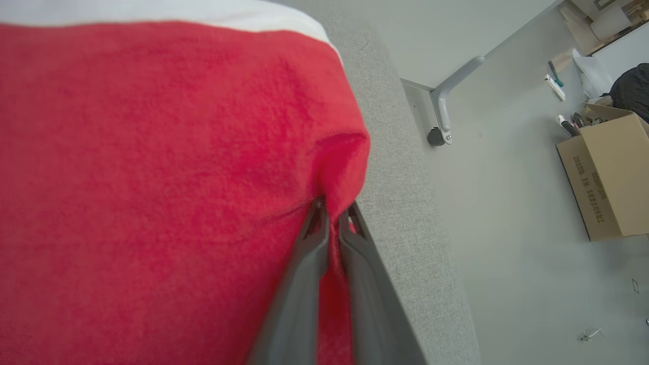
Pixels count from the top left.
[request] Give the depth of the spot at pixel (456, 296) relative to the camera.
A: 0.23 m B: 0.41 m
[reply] A
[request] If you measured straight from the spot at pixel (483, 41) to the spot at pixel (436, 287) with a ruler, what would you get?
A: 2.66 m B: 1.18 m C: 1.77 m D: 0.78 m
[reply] D
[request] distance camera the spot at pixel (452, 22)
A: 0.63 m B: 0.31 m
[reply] A
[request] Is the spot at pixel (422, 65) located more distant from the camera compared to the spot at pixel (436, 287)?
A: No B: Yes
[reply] B
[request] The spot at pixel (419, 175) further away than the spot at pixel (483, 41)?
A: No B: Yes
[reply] A
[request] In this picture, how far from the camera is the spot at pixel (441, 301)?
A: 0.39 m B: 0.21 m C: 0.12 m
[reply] B
